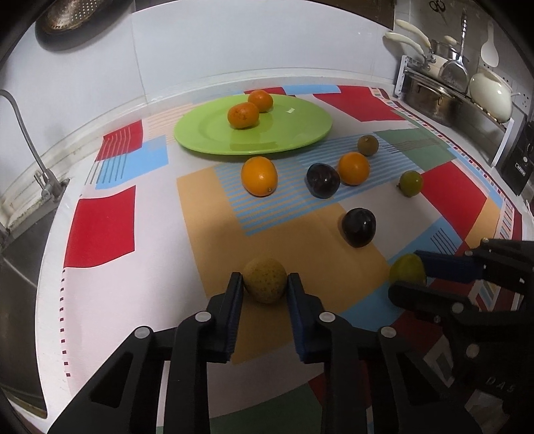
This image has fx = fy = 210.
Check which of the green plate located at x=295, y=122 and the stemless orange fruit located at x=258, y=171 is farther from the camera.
the green plate
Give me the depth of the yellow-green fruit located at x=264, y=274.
10.7 cm
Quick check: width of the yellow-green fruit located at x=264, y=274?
2.4 cm
